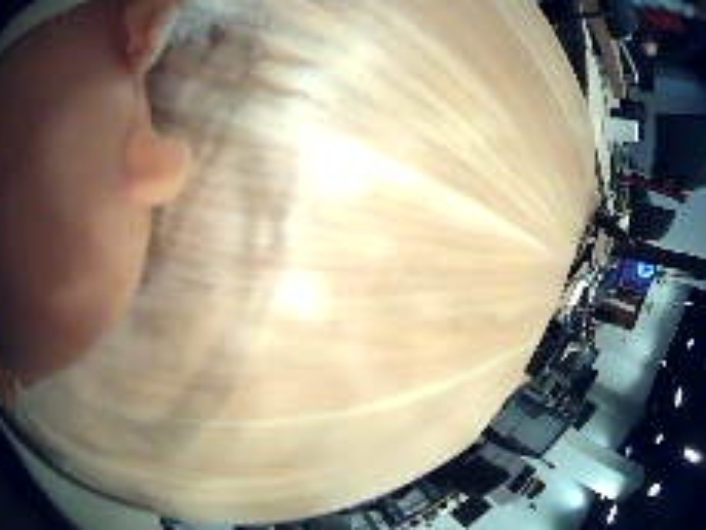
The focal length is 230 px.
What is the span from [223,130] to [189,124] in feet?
0.04

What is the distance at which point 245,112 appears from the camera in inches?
2.65

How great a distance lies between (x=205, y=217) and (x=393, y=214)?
8.3 centimetres

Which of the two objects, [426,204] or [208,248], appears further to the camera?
[426,204]

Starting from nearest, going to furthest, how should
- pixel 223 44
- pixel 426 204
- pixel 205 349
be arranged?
pixel 223 44 < pixel 205 349 < pixel 426 204

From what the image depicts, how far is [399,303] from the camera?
0.14 m

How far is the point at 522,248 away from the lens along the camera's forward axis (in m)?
0.19

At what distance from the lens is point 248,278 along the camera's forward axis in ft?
0.30

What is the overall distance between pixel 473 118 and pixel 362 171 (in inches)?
3.35

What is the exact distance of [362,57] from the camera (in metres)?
0.07

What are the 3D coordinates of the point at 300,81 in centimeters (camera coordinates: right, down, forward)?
(-2.2, -6.9, 7.0)

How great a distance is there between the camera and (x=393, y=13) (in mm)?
67

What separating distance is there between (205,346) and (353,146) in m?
0.11

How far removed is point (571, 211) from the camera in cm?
24.6

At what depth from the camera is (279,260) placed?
3.77 inches

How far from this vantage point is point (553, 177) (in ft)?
0.60

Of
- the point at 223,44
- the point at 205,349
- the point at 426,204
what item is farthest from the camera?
the point at 426,204

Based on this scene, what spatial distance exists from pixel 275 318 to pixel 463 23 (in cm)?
20.0

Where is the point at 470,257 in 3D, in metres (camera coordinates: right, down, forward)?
(0.082, -0.003, 0.152)

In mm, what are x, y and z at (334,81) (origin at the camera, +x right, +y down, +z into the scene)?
(-9, -73, 74)

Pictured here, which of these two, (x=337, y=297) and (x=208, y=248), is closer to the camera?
(x=208, y=248)

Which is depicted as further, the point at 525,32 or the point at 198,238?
the point at 525,32
